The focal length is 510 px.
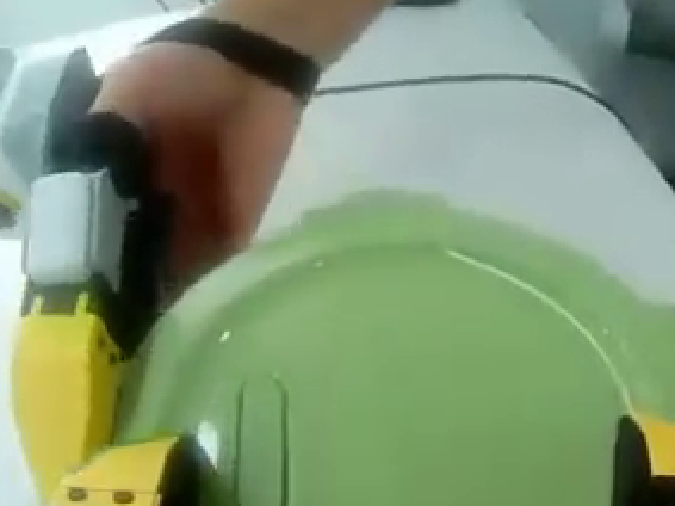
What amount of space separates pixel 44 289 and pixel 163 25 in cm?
66.9

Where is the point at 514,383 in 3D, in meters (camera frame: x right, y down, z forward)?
(0.047, 0.035, 0.126)

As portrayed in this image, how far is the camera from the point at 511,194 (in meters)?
0.297

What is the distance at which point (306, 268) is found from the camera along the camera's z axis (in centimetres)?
15.9

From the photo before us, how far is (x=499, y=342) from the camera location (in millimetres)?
134

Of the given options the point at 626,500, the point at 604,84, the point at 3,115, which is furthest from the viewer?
the point at 604,84

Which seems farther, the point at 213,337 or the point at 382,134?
the point at 382,134

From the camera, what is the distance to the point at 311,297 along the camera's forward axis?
0.151 metres

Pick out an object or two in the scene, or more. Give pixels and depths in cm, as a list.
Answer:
- green lid (409, 502): 11.1 cm

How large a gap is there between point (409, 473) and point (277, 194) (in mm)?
230

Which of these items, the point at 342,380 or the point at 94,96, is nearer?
the point at 342,380

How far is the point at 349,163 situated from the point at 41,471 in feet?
0.892

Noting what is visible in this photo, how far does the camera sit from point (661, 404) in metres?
0.116

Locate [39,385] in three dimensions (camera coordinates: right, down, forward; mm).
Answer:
(-80, 34, 114)

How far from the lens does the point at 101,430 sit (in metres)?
0.118

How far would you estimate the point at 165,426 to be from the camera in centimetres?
12.8

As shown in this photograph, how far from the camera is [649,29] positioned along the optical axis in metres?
0.834

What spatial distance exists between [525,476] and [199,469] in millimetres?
82
